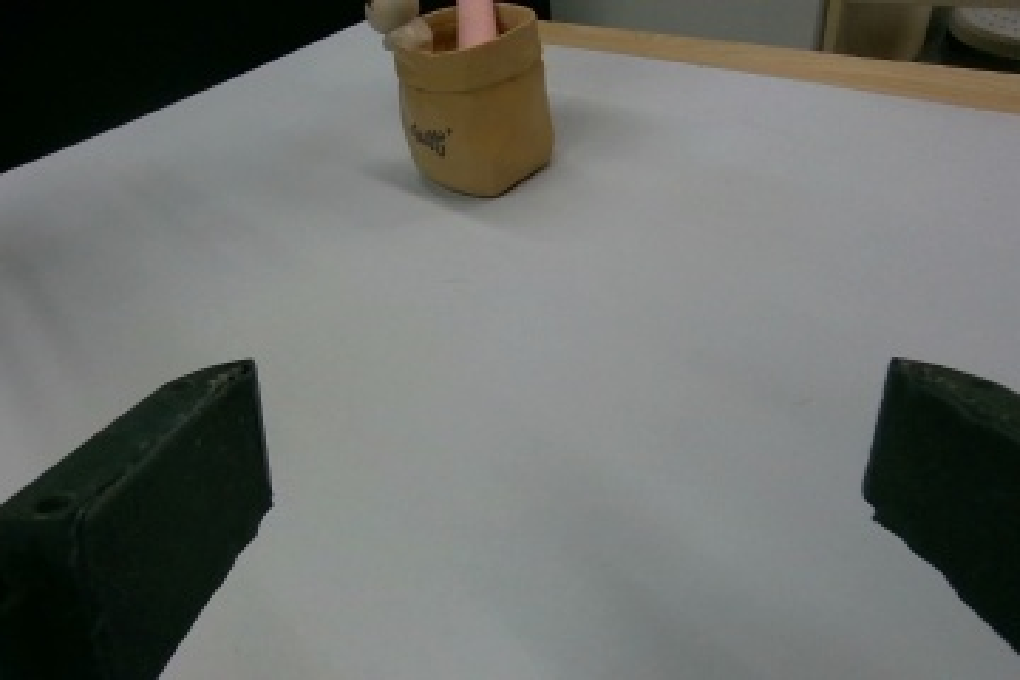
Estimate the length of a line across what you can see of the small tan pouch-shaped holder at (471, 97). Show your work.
Actual size ~ 7.2 cm
Edges: (404, 109), (545, 93)
Apparent size = sqrt((545 - 404)**2 + (109 - 93)**2) = 142 px
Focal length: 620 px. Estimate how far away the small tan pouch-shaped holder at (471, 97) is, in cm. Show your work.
Depth = focal length * actual size / apparent size = 620 * 7.2 / 142 = 31.4 cm
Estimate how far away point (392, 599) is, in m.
0.172
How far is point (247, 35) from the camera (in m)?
0.881
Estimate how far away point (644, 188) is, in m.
0.306
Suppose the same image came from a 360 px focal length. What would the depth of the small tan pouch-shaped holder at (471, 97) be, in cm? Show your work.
Depth = focal length * actual size / apparent size = 360 * 7.2 / 142 = 18.3 cm
